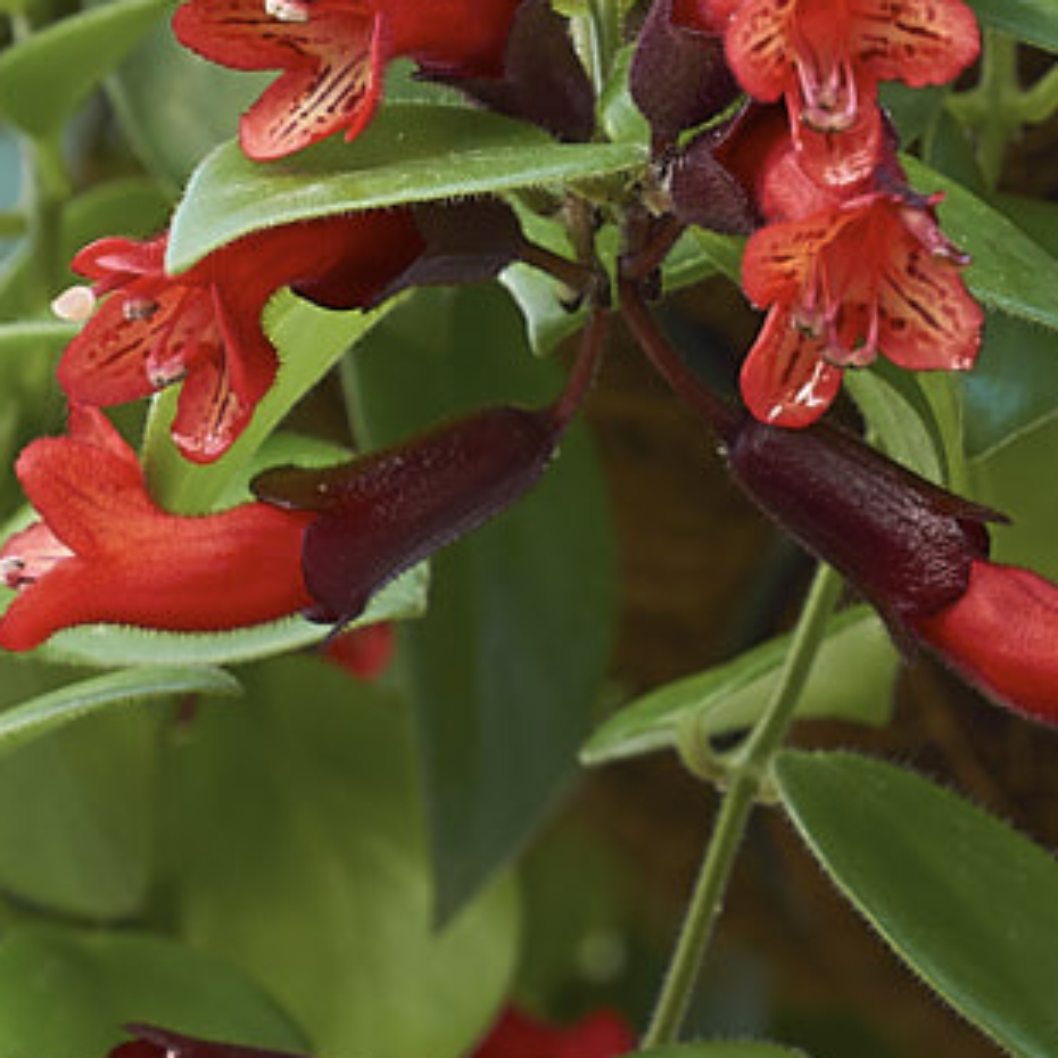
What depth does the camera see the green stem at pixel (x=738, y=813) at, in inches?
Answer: It's about 16.0 inches away.
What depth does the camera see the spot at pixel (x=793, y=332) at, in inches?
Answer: It's about 12.9 inches away.
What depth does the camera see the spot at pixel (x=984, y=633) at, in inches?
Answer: It's about 13.9 inches away.
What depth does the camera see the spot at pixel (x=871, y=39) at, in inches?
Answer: It's about 12.9 inches away.
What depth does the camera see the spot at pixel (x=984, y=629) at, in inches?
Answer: It's about 13.9 inches away.
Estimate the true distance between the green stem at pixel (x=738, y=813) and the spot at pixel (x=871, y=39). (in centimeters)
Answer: 10.6 centimeters or so.
